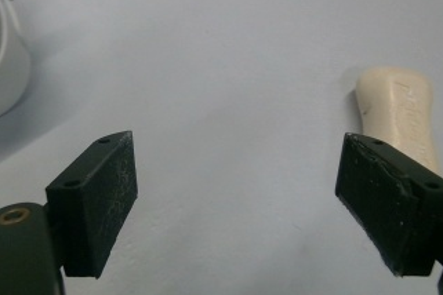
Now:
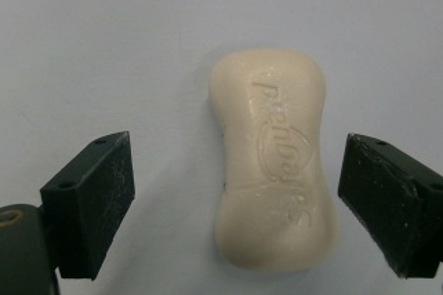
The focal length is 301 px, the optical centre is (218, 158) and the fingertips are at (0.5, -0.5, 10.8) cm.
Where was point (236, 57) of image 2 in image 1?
[380, 67]
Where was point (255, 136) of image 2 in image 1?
[394, 111]
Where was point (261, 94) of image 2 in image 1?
[399, 88]
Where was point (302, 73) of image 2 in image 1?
[423, 82]
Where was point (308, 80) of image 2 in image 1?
[427, 86]
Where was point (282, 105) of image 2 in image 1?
[412, 97]
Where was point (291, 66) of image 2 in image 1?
[417, 77]
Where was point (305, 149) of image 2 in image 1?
[424, 124]
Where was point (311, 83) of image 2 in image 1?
[428, 88]
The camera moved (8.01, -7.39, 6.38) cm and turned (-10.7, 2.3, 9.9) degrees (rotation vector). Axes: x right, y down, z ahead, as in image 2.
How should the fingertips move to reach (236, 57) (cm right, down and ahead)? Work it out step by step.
Match in image 1: (380, 67)
Lens distortion: small
Corrected for the turn = (380, 67) rotated by (10.7, -2.3, -9.9) degrees = (354, -24)
Shift in x = 354 - 236 = 118 px
Pixels from centre = 354 - 218 = 136 px
Depth = (focal length * move right - pixels from centre * move ahead) / shift = (301 * 8.01 - 136 * 6.38) / 118 = (2411.01 - 867.68) / 118 = 1543.33 / 118 = 13.1 cm
Right of the camera = (x - centre x) * depth / focal length = (236 - 218) * 13.1 / 301 = 0.8 cm
Down from the camera = (y - centre y) * depth / focal length = (57 - 158) * 13.1 / 301 = -4.4 cm
From the fingertips = (right, down, depth) - fingertips = (0.8, -4.4, 13.1) - (0.5, -0.5, 10.8) = (0.3, -3.9, 2.3) cm
If I closed now, would that point be between the fingertips? no
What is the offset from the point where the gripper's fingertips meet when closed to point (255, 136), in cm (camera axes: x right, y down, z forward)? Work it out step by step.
Match in image 1: (394, 111)
Lens distortion: small
Corrected for the turn = (394, 111) rotated by (10.7, -2.3, -9.9) degrees = (372, 23)
Shift in x = 372 - 255 = 117 px
Pixels from centre = 372 - 218 = 154 px
Depth = (focal length * move right - pixels from centre * move ahead) / shift = (301 * 8.01 - 154 * 6.38) / 117 = (2411.01 - 982.52) / 117 = 1428.49 / 117 = 12.2 cm
Right of the camera = (x - centre x) * depth / focal length = (255 - 218) * 12.2 / 301 = 1.5 cm
Down from the camera = (y - centre y) * depth / focal length = (136 - 158) * 12.2 / 301 = -0.9 cm
From the fingertips = (right, down, depth) - fingertips = (1.5, -0.9, 12.2) - (0.5, -0.5, 10.8) = (1.0, -0.4, 1.4) cm
If I closed now, would that point be between the fingertips? maybe
